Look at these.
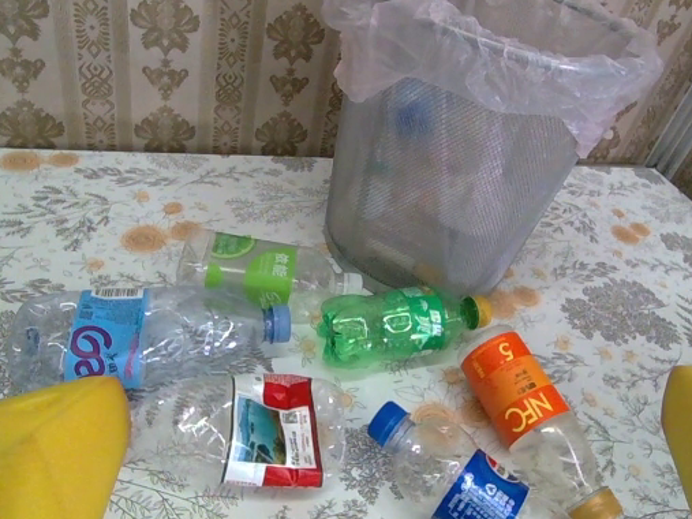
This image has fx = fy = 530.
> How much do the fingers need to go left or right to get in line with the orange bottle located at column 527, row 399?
11.0cm to the right
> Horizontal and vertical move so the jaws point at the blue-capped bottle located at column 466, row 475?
5.3cm to the right; 23.8cm down
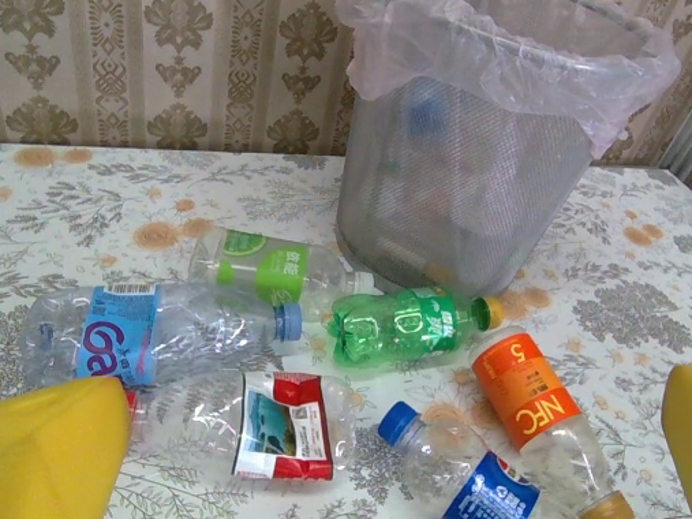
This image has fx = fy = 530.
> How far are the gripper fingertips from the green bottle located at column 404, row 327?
35.6cm
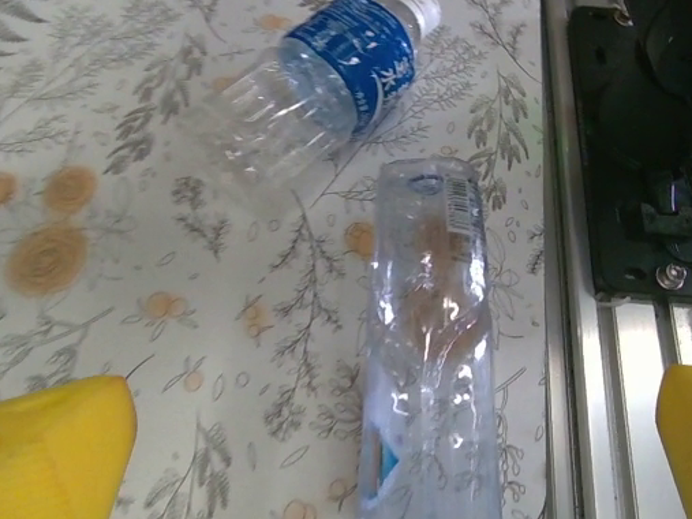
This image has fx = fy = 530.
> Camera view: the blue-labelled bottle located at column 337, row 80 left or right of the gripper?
Left
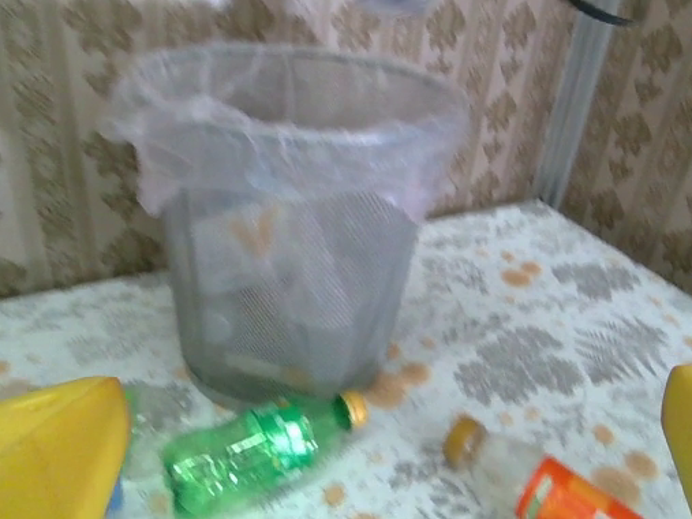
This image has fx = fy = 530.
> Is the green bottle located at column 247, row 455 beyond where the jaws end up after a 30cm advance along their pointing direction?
No
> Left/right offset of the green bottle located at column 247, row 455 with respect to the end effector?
10.0cm to the left
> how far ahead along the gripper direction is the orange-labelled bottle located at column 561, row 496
16.4cm
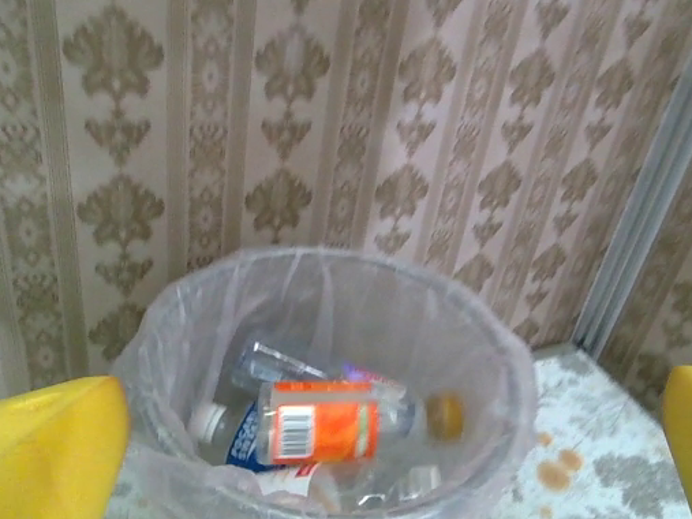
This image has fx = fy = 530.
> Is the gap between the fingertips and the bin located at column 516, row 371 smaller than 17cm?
No
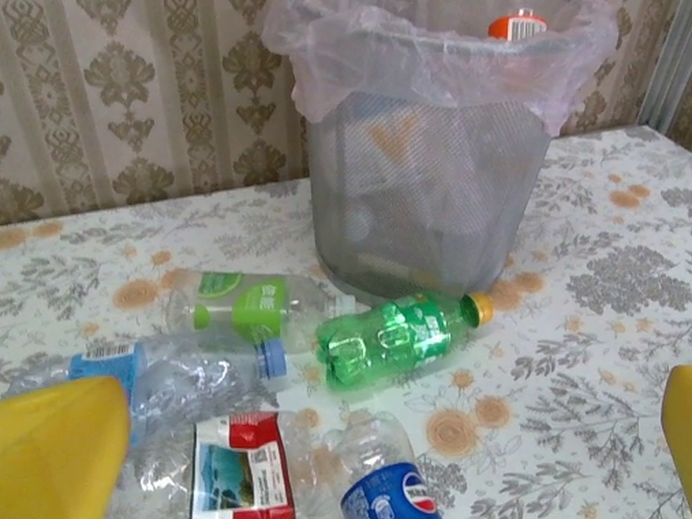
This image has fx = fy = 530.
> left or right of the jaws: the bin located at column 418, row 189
Right
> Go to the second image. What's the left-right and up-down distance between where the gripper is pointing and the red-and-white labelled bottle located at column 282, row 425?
7.0cm to the left; 22.5cm down
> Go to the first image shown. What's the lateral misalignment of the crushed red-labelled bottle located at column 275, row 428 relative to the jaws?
7.6cm to the left
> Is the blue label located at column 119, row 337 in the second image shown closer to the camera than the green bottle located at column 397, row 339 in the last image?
Yes
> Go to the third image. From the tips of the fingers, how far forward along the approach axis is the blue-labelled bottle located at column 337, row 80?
19.1cm
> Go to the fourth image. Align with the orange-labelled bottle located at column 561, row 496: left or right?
Right
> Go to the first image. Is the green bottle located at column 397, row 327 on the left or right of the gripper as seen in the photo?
Right
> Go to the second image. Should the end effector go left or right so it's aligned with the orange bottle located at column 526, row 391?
Right
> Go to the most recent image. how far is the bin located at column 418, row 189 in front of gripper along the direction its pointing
32.1cm
